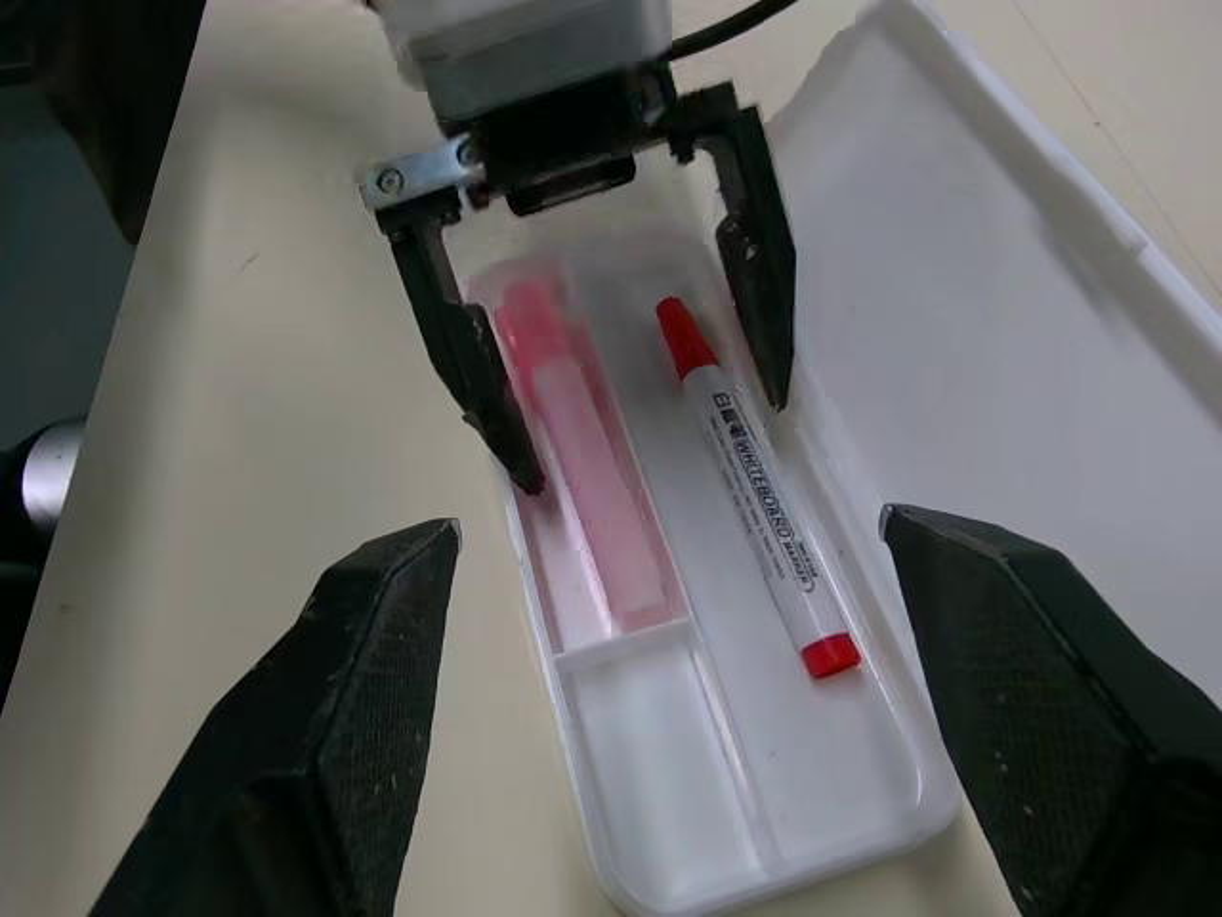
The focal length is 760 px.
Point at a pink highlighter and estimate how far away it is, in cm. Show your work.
Pixel: (531, 329)
Edges: (557, 461), (609, 441)
Size in pixels = √((609 - 557)² + (461 - 441)²) = 56 px
Real size ≈ 1.7 cm
Depth = focal length × real size / size in pixels = 760 × 1.7 / 56 = 23.1 cm
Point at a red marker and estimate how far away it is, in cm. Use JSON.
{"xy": [808, 606], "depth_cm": 20.1}
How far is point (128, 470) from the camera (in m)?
0.237
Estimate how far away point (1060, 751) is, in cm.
6.5
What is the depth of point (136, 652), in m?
0.209
